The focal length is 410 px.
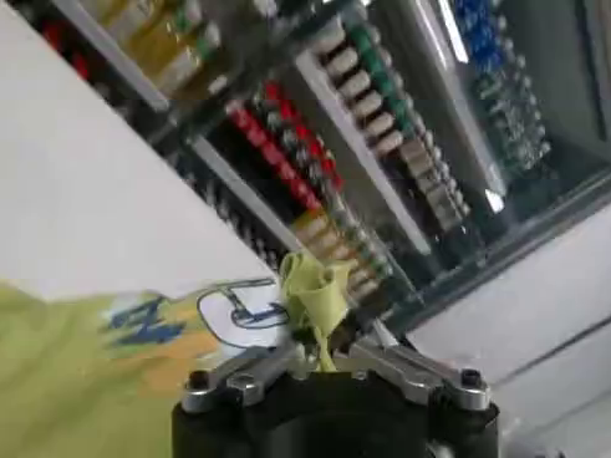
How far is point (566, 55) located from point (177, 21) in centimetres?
126.2

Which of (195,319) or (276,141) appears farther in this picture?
(276,141)

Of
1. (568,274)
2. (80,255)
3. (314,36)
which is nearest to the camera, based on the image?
(80,255)

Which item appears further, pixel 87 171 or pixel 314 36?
pixel 314 36

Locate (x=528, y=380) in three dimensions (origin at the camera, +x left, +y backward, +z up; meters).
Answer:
(-1.727, -3.185, -1.175)

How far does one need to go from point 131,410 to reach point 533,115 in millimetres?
1636

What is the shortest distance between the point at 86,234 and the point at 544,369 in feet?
11.86

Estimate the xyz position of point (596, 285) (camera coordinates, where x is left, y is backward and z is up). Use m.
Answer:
(-1.994, -2.828, -0.390)

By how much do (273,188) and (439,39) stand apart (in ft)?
2.14

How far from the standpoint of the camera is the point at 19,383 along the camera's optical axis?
0.22 m

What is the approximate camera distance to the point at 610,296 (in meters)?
2.91

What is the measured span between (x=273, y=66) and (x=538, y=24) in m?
0.96

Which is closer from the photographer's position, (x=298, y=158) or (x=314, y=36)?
(x=314, y=36)

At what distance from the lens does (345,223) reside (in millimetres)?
1393

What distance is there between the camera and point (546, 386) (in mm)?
3273

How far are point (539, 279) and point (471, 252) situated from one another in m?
1.56

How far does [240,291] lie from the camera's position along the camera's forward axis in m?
0.57

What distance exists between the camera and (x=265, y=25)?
1003mm

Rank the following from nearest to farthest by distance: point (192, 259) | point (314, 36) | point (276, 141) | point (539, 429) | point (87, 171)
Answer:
point (87, 171), point (192, 259), point (314, 36), point (276, 141), point (539, 429)

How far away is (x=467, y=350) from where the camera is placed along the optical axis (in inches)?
115.19

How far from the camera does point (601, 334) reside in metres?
3.07

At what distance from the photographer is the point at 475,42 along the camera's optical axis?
1278mm

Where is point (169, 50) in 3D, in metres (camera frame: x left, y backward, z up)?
(0.331, -0.996, 0.435)
